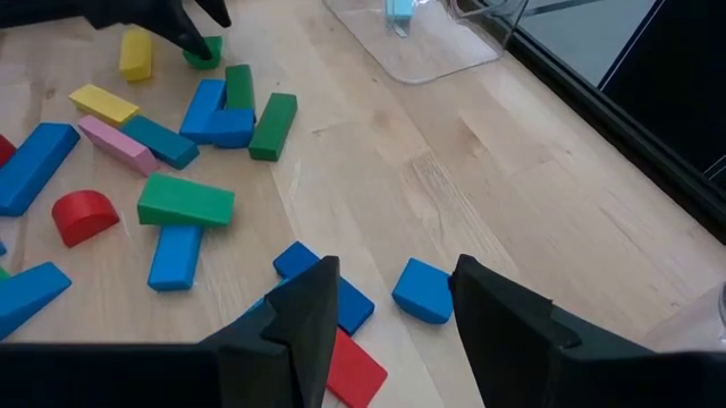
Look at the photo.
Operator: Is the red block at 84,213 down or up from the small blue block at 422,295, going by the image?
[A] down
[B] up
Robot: B
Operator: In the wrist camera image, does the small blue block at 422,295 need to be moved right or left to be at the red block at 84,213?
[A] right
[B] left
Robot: B
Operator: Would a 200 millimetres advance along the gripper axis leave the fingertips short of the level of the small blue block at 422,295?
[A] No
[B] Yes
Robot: A
